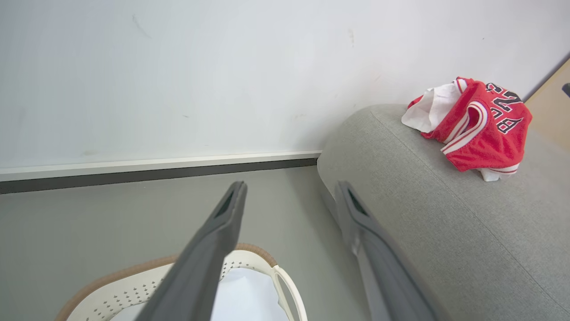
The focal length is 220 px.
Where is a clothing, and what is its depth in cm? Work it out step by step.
Position in the image: (481, 125)
Endpoints: (434, 88), (521, 160)
Apparent span = √((521 - 434)² + (160 - 88)²) = 113 px
Physical span ≈ 19.5 cm
Depth = focal length × physical span / apparent span = 220 × 19.5 / 113 = 38.0 cm
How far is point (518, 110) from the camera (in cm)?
41.9
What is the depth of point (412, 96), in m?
0.76
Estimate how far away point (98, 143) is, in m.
0.46
